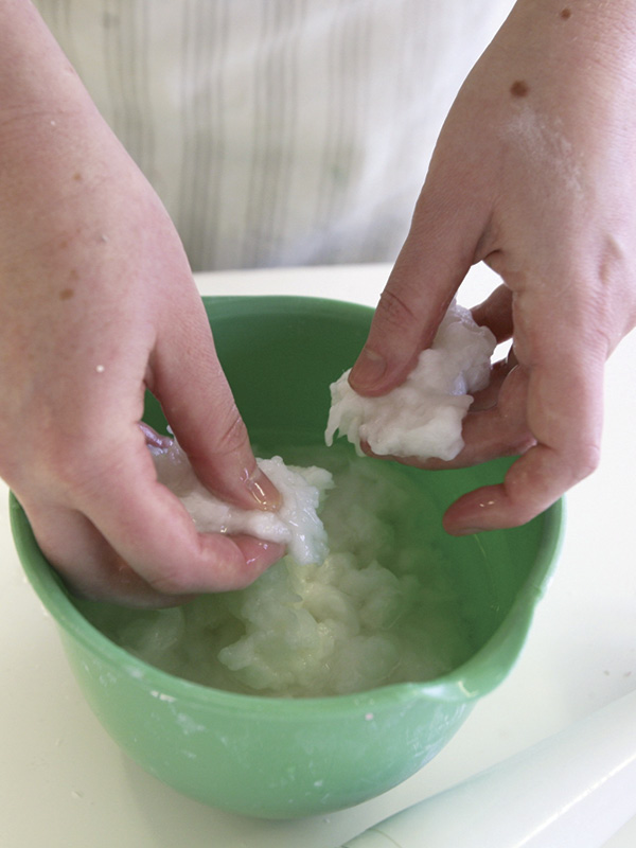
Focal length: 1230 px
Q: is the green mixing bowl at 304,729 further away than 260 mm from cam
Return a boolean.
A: true
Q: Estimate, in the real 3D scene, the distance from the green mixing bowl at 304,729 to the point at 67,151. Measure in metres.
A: Roughly 0.212 m.
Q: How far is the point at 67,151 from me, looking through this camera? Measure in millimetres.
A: Maybe 423 mm.
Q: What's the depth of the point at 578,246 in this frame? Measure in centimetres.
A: Looks like 45.1 cm.
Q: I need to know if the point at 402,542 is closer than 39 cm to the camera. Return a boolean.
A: false
